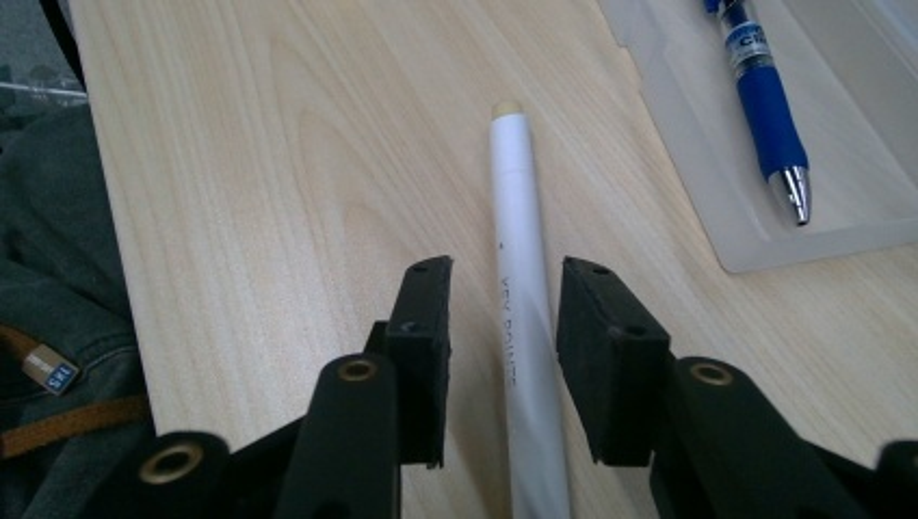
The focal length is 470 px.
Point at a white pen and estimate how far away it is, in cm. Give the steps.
Position in the image: (516, 206)
Opposite edges: (502, 313), (549, 309)
Apparent size = √((549 − 502)² + (313 − 309)²) = 47 px
Physical size ≈ 1.3 cm
Depth = focal length × physical size / apparent size = 470 × 1.3 / 47 = 13.0 cm
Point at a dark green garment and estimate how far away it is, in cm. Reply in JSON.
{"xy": [53, 269], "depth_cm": 24.0}
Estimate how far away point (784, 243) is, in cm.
13.4
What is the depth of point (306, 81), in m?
0.17
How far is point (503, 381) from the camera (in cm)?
12.2
